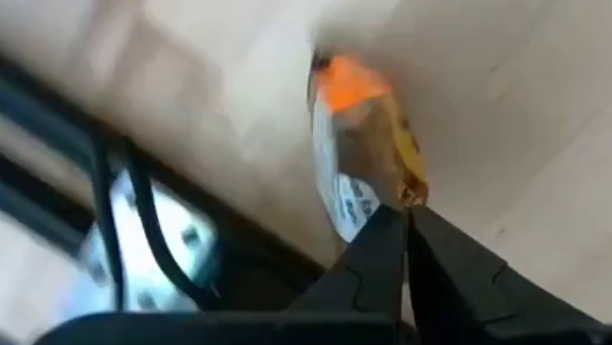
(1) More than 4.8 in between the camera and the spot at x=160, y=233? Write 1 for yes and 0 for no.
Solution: 1
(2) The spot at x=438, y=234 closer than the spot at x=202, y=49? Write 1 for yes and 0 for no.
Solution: 1
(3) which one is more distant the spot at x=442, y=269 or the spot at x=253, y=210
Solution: The spot at x=253, y=210
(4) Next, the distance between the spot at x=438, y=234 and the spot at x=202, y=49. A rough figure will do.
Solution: ~6 in
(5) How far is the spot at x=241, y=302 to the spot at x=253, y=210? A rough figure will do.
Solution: ~2 in
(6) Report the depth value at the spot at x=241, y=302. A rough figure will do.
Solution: ~9 in
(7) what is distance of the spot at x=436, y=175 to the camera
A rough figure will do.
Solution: ~8 in
